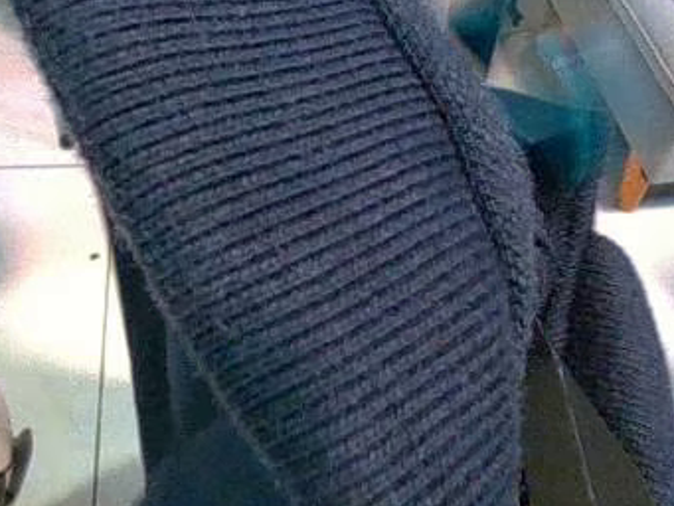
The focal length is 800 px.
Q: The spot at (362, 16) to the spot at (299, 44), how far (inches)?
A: 0.3 inches
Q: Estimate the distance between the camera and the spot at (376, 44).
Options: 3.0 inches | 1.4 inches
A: 3.0 inches
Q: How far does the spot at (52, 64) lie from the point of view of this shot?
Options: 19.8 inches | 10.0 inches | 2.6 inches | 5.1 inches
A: 2.6 inches
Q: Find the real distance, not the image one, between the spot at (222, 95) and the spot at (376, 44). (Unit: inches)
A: 0.7 inches
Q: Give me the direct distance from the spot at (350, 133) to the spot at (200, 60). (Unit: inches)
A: 0.6 inches
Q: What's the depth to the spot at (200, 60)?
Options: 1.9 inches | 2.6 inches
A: 2.6 inches
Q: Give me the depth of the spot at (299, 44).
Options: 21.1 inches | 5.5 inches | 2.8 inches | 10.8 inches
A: 2.8 inches
